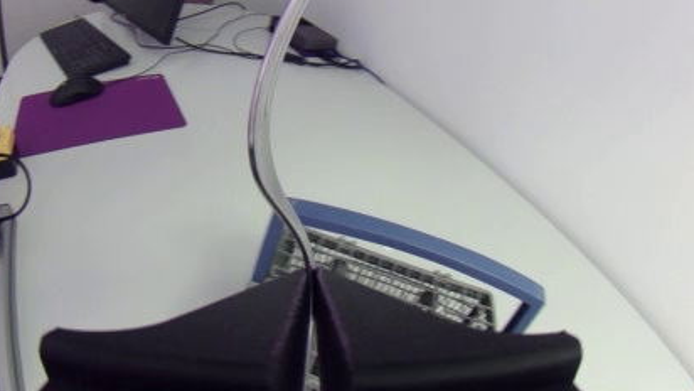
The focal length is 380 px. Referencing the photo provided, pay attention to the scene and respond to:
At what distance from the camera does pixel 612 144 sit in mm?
579

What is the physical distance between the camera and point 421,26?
0.871 m

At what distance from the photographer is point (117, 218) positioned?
45.9 cm

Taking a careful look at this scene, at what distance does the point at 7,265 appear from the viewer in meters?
0.314

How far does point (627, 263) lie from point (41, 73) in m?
1.372

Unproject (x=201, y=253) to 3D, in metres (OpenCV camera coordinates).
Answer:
(-0.184, 0.076, 0.460)

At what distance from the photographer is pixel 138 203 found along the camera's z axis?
1.615 feet

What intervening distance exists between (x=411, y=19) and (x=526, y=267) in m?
0.654

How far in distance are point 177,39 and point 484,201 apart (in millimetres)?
927

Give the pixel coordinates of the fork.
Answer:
[261,113]

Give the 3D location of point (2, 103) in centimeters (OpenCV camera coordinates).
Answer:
(-75.0, -19.3, 56.7)

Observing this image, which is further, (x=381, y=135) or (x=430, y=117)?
(x=430, y=117)

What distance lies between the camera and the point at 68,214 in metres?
0.433

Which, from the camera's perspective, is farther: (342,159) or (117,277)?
(342,159)

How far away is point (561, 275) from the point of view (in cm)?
59.0

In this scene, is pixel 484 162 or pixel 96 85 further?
pixel 484 162

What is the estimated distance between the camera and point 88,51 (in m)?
0.778

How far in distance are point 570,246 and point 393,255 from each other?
39.1cm
